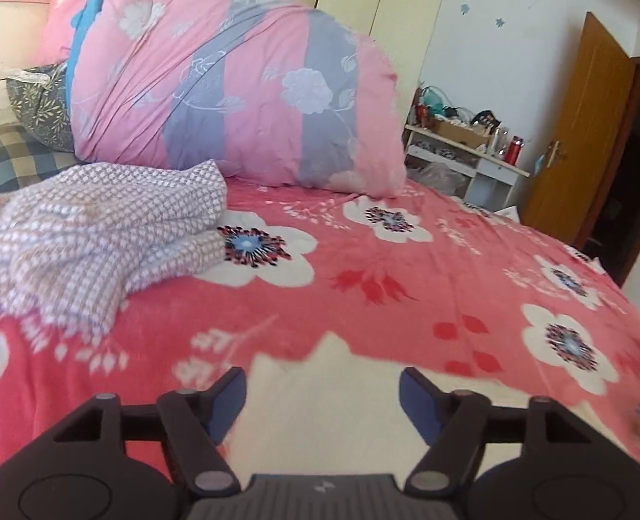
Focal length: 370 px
farther from lens, the bed near [417, 267] or the cream sweater near [344, 394]: The bed
farther from lens, pixel [333, 335] or the checked garment near [94, 243]: Pixel [333, 335]
farther from lens, pixel [546, 358] or pixel [516, 142]: Pixel [516, 142]
farther from lens, pixel [582, 349] or pixel [504, 170]: Pixel [504, 170]
